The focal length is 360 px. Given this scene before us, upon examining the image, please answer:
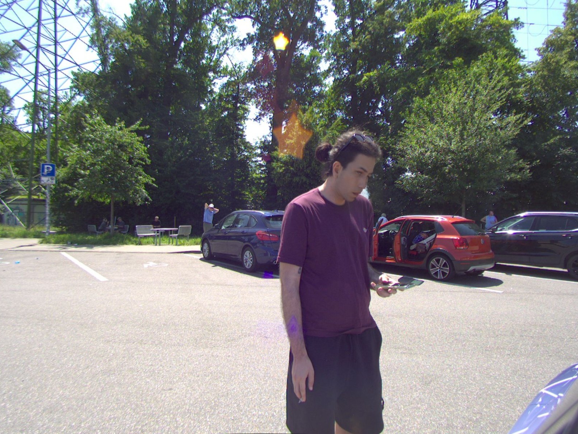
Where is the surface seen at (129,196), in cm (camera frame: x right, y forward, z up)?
(-853, 1858, 103)

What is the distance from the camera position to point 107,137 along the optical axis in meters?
17.1

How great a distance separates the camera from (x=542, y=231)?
959 centimetres

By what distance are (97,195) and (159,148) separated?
7879 mm

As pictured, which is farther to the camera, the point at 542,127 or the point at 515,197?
the point at 542,127

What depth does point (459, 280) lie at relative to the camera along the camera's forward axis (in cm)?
846

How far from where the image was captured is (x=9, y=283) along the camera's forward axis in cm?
707

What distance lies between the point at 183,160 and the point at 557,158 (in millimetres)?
22899

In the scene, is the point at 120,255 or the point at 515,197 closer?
the point at 120,255

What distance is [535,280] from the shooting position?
8774mm

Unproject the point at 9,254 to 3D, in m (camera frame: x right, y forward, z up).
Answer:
(-9.79, 11.90, -1.26)

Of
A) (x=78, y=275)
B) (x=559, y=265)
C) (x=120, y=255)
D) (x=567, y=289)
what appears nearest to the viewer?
(x=567, y=289)

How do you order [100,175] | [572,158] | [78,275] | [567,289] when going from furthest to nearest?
[572,158]
[100,175]
[78,275]
[567,289]

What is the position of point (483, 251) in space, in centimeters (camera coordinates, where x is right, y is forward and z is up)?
(442, 854, -75)

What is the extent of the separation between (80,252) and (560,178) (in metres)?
27.8

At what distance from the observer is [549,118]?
22074 millimetres

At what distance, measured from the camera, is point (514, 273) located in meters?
9.57

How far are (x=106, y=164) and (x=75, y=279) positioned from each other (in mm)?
13072

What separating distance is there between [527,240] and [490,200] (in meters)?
12.4

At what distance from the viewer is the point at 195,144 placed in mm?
29980

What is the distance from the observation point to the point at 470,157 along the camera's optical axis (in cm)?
1702

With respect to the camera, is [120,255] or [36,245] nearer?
[120,255]

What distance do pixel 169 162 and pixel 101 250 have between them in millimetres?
13836
